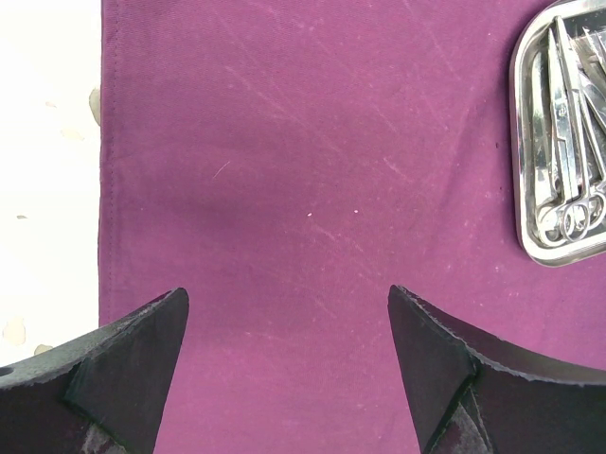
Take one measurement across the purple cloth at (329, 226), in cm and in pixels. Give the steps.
Actual size ≈ 25.4 cm
Edge pixels: (100, 226), (514, 226)
Size in the image = 514 − 100 = 414 px
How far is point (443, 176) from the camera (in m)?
0.225
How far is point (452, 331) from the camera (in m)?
0.095
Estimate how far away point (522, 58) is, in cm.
20.9
